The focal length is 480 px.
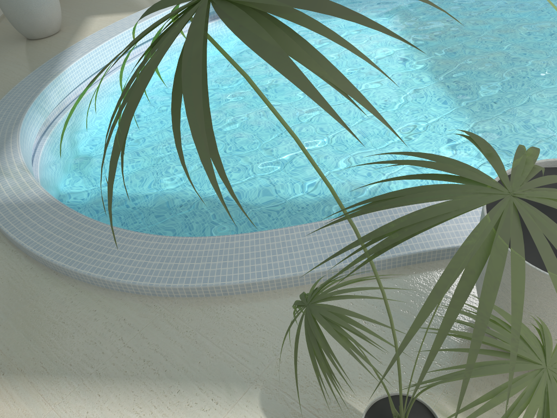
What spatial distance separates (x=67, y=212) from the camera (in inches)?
114

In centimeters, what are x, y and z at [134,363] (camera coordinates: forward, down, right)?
(214, 68, -64)

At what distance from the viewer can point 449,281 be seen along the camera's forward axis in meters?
0.59

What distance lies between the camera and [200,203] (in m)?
3.36

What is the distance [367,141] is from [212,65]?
221 centimetres

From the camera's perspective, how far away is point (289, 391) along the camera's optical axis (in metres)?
1.95

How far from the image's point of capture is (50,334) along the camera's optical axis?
232cm

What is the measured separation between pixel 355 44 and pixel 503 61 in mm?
1471

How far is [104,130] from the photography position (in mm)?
4317

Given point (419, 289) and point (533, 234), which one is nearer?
point (533, 234)

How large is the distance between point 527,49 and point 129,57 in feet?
13.7

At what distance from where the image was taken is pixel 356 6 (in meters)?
5.95

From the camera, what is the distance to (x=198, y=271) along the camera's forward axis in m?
2.41

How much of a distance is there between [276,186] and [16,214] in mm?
1663

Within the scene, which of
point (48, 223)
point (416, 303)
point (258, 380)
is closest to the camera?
point (258, 380)

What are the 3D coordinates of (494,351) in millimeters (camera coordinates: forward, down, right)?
(1085, 320, 485)

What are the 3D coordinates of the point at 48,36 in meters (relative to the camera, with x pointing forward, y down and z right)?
(5.67, -2.02, -2.71)

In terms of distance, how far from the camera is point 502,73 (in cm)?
425

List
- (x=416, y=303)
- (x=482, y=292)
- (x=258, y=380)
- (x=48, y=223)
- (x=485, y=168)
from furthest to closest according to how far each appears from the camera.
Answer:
1. (x=485, y=168)
2. (x=48, y=223)
3. (x=416, y=303)
4. (x=258, y=380)
5. (x=482, y=292)

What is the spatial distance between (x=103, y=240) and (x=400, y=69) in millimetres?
3177

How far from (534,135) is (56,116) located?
4174 mm

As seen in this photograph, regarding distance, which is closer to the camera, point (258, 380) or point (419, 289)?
point (258, 380)

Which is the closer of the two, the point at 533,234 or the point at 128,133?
the point at 533,234
